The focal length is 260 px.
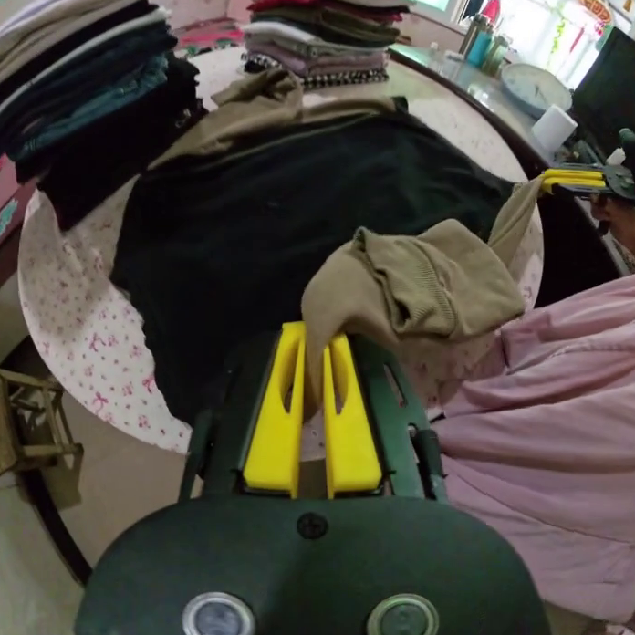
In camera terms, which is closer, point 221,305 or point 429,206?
point 221,305

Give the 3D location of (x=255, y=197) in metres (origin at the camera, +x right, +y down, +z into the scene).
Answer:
(-0.100, -0.196, 0.387)

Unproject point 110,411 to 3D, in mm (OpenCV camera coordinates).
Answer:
(-295, 133, 279)

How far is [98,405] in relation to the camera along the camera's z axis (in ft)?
0.915

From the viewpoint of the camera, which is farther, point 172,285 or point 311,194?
point 311,194

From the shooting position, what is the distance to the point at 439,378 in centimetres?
33.5

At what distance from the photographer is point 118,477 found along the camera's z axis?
0.913m

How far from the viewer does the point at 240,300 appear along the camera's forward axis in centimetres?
33.4

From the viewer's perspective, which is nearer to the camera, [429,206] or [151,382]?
[151,382]

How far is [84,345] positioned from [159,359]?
0.510ft

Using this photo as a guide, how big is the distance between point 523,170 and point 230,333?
89.5 centimetres

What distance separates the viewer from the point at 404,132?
480 millimetres

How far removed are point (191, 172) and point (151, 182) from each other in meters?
0.075

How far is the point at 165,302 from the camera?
0.322m

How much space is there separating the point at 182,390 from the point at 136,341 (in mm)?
108

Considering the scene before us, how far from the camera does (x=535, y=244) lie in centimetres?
44.4

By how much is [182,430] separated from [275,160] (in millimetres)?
463

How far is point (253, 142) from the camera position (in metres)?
0.422

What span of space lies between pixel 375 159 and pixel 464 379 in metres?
0.429

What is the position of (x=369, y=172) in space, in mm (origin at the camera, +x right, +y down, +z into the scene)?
(98, -269, 430)

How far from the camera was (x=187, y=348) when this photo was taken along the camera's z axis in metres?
0.307
